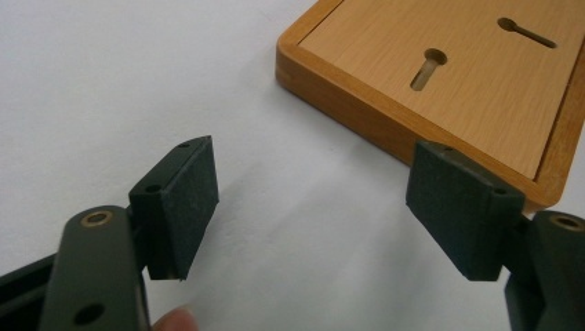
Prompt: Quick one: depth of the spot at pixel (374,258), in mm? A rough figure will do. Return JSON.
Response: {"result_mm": 110}

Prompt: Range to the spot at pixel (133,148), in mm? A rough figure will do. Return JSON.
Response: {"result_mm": 123}

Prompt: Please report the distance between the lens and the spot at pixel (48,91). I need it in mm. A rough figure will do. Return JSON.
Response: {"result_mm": 132}

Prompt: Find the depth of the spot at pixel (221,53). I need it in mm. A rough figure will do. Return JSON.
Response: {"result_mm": 150}

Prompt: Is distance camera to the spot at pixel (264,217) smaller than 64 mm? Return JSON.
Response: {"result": false}

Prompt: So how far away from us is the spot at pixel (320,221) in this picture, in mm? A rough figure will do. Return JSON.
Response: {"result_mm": 115}

